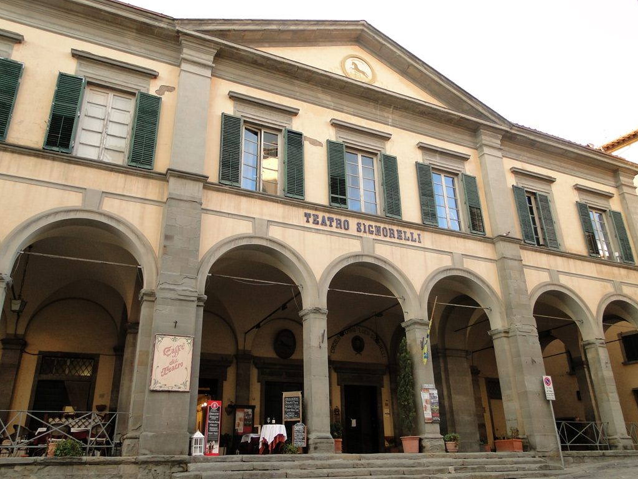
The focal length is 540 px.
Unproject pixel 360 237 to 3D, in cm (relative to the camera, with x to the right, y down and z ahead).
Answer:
(104, -4, 1351)

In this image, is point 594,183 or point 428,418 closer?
point 428,418

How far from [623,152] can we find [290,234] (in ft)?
72.8

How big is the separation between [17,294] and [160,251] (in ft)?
17.3

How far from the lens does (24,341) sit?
45.6ft

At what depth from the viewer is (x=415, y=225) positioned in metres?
14.4

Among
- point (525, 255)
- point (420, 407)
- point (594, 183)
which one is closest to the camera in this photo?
point (420, 407)

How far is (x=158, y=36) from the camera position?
1298 cm

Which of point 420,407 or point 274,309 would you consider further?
point 274,309

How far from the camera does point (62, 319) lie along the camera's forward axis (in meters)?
14.7

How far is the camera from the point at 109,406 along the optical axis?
46.2 ft

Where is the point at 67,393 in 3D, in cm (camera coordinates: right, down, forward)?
(-654, 398, 1414)

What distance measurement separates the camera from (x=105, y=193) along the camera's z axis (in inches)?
436

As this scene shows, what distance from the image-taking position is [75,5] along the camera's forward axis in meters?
12.2

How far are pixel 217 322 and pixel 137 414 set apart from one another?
6506mm

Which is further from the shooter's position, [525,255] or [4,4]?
[525,255]

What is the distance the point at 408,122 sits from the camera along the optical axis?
626 inches

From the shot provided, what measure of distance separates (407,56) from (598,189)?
842 centimetres

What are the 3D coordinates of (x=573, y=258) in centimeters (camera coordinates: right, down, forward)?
(781, 58, 1671)

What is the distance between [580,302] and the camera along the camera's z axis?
16.2 meters

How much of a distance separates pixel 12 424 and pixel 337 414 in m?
8.94

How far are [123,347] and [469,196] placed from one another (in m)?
10.6

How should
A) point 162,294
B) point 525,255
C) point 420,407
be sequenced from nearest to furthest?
point 162,294, point 420,407, point 525,255
